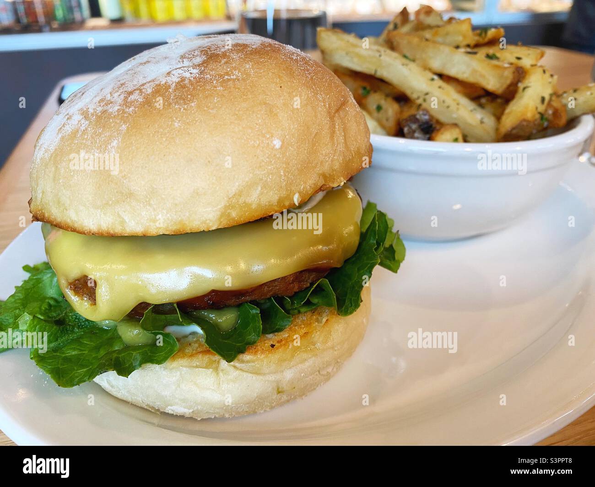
Q1. For the log: distance between the melted cheese slice seen at (202, 258) and the bottom bun seen at (249, 370)? Answer in centimetres. Format: JSON
A1. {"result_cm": 4.1}

Q2. Between the thick-cut fry seen at (410, 84) and the burger patty seen at (218, 295), which is at greater depth? Format: JSON
A2. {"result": "thick-cut fry"}

Q3. Nearer to camera: the spot at (495, 207), or the bottom bun seen at (249, 370)? Format: JSON
A3. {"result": "bottom bun seen at (249, 370)"}

Q4. Where along the depth axis is the top bun seen at (196, 139), counting from the camera? Answer in centimetres. Format: JSON
A4. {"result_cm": 22.0}

Q5. Is it the spot at (372, 344) or the spot at (172, 362) that's closer to the camera? Format: JSON
A5. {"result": "spot at (172, 362)"}

Q6. What is the true 3D distance from the top bun seen at (196, 139) to the thick-cut fry seen at (410, 84)? Answer in centimetres. Format: JSON
A6. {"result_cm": 11.7}

Q7. Give me the range from the camera to the melted cheese slice seen at (202, 258). Answer in centimetres. Format: JSON
A7. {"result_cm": 23.2}

